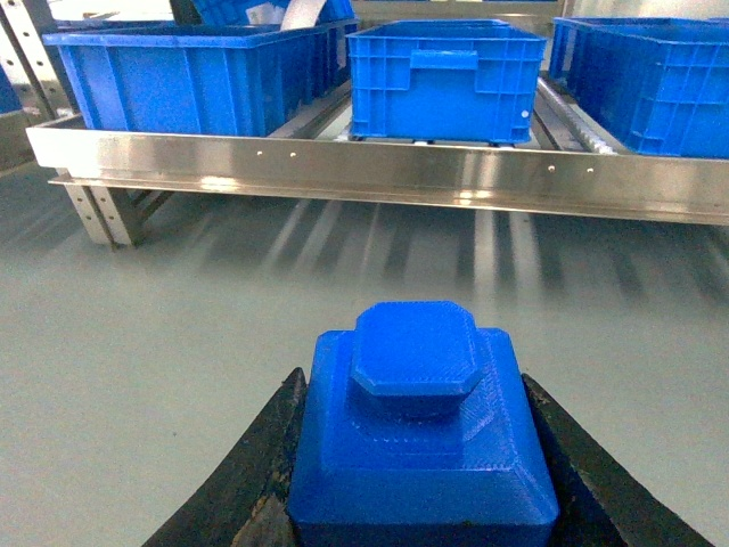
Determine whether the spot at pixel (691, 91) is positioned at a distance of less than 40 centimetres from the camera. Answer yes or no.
no
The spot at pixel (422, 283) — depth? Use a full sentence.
Seen from the camera, the spot at pixel (422, 283) lies at a depth of 102.8 centimetres.
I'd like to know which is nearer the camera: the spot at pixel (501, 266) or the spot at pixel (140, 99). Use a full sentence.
Checking the spot at pixel (501, 266) against the spot at pixel (140, 99), the one with less depth is the spot at pixel (140, 99).
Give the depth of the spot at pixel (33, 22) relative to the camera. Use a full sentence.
The image puts the spot at pixel (33, 22) at a depth of 82.8 centimetres.
